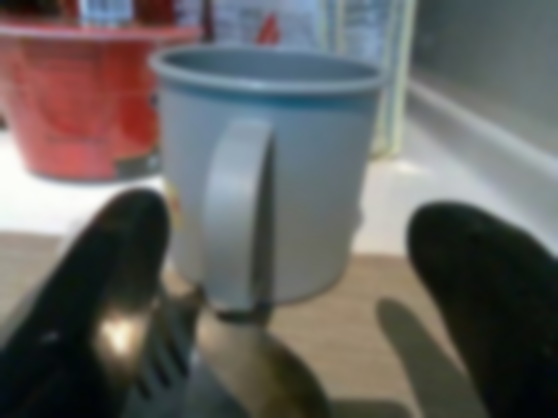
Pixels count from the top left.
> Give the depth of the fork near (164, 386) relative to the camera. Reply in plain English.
The depth is 0.107 m.
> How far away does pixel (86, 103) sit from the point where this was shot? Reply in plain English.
Around 0.205 m.
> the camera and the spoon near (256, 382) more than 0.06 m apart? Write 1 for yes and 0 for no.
1
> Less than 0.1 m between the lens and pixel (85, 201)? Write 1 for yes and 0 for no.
0
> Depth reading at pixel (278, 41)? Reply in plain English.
0.257 m from the camera.
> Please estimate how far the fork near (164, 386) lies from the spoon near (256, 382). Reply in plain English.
About 0.024 m apart.
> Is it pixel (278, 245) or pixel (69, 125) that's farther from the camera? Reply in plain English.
Pixel (69, 125) is deeper.
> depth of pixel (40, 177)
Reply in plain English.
Its depth is about 0.233 m.
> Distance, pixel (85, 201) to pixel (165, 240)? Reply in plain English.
Around 0.133 m, point to point.
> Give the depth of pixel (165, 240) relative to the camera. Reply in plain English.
Somewhere near 0.100 m.
